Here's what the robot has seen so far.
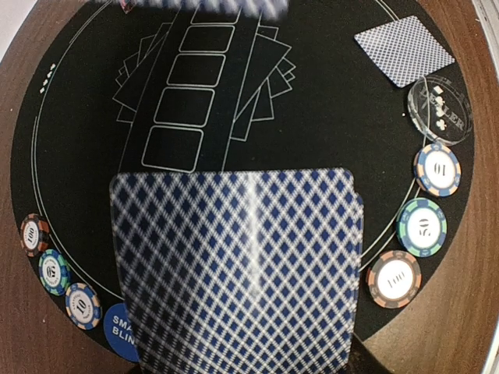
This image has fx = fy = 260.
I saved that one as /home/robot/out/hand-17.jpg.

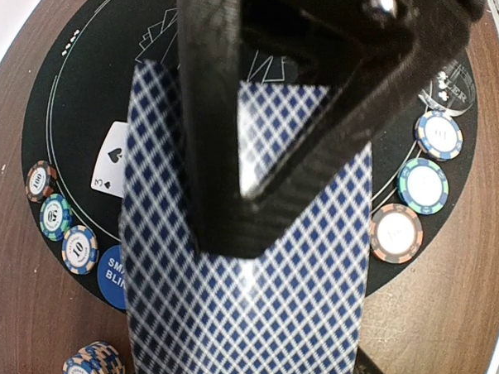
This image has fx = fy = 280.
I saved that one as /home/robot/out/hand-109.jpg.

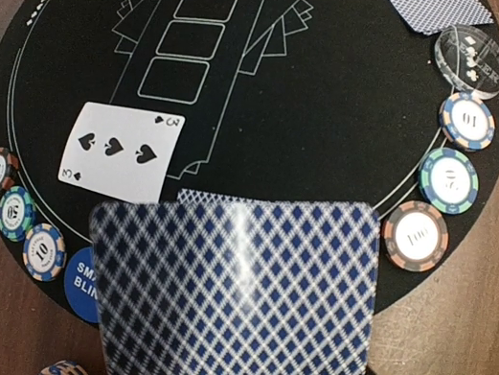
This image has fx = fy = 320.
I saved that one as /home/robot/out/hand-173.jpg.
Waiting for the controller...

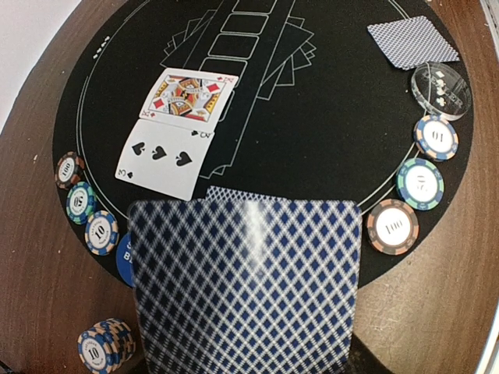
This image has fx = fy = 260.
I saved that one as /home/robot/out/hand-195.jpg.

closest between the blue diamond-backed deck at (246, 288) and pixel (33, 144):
the blue diamond-backed deck at (246, 288)
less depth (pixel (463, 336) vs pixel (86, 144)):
pixel (463, 336)
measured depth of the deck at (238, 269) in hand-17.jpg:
5.9 cm
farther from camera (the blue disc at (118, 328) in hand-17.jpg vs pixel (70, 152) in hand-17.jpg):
pixel (70, 152) in hand-17.jpg
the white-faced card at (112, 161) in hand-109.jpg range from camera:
21.2 cm
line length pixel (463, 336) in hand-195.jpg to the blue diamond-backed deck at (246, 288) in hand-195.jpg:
20.6 cm
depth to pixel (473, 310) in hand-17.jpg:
14.6 cm
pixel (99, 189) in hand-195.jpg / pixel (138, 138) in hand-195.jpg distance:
6.2 cm
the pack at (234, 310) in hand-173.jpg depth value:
6.0 cm
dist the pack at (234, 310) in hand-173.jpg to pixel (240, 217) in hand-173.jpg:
1.9 cm
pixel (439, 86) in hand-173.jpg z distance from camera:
18.5 cm
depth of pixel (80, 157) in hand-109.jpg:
22.1 cm
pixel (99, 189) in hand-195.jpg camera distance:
22.2 cm
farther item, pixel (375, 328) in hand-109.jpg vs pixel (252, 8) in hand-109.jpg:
pixel (375, 328) in hand-109.jpg
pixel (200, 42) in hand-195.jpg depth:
24.3 cm
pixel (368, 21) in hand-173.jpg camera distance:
20.2 cm
